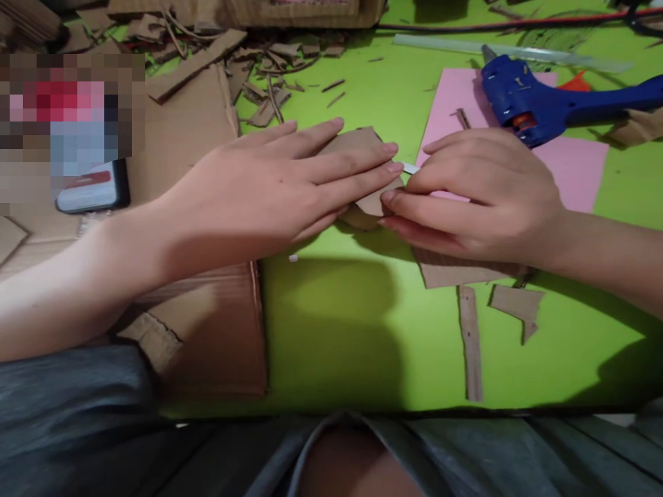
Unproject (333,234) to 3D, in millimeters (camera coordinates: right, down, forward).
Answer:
(2, -18, 210)

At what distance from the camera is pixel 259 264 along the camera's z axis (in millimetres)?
208

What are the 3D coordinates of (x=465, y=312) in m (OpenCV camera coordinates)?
(0.114, 0.073, 0.193)

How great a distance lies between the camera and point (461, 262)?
197 mm

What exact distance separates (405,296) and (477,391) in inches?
4.45

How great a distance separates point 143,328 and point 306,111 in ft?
1.093

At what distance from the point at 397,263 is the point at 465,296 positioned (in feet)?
0.219

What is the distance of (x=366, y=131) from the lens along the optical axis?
154 millimetres

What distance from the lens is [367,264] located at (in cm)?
20.6

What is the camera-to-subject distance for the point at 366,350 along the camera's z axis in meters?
0.199

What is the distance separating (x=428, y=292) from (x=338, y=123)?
192mm

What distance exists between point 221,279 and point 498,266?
9.88 inches

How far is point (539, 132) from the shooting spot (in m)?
0.181

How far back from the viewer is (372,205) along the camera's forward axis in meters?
0.148

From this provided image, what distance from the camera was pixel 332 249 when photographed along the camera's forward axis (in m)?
0.209

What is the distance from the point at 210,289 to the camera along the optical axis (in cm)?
20.6

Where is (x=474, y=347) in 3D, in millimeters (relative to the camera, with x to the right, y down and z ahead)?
(120, 111, 192)
